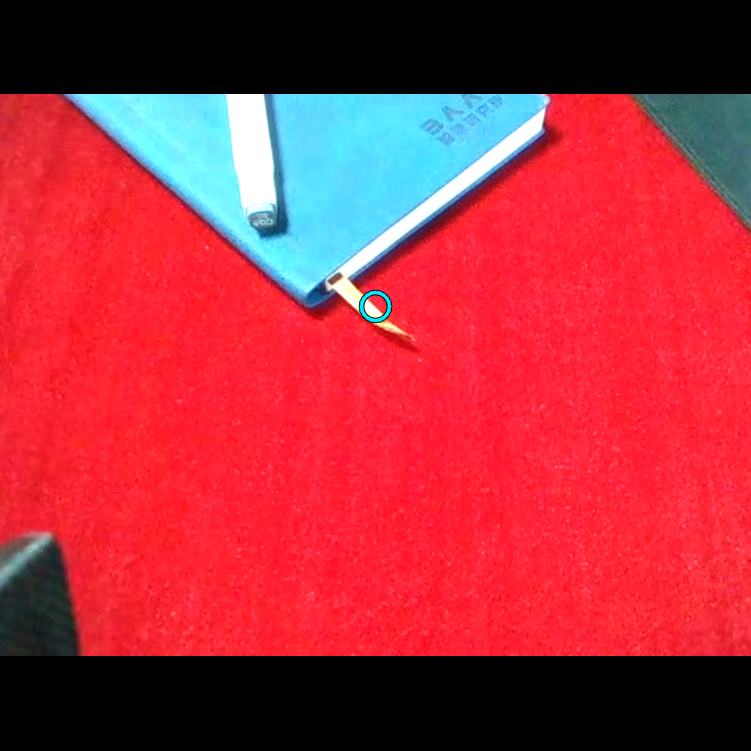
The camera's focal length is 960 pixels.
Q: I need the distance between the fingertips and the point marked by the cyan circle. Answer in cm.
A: 29.1
